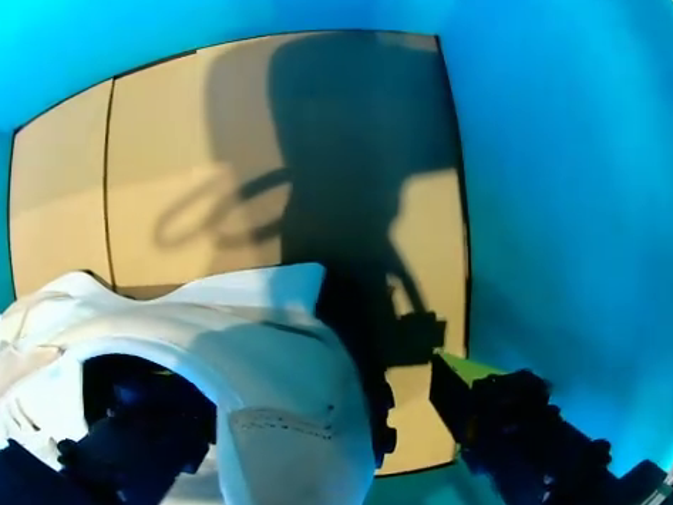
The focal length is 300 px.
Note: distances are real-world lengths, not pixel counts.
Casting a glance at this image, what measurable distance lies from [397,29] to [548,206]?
5.25 inches

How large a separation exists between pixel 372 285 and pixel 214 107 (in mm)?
130

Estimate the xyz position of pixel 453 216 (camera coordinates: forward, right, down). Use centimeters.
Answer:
(15.0, 6.2, -1.9)

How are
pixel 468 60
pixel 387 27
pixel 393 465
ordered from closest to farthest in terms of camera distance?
pixel 468 60
pixel 387 27
pixel 393 465

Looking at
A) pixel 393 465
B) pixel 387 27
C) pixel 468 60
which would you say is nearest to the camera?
pixel 468 60

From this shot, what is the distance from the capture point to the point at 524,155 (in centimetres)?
9.4

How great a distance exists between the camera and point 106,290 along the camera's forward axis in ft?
0.468

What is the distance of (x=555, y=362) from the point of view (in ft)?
0.265

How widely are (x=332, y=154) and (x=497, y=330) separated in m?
0.120

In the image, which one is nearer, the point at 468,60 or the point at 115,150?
the point at 468,60

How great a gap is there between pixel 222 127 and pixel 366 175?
82 millimetres

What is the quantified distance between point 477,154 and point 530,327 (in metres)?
0.085

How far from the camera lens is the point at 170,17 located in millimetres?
103

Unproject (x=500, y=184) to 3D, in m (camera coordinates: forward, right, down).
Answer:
(0.115, 0.071, -0.029)

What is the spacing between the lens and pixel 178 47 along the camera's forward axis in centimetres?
13.2

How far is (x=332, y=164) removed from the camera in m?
0.147

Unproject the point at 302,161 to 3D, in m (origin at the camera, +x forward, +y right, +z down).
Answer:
(0.147, -0.017, -0.046)

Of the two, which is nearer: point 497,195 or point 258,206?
point 497,195

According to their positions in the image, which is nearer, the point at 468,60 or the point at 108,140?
the point at 468,60

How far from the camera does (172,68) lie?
0.140 meters

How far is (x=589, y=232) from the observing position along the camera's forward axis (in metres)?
0.065

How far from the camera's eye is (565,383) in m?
0.073
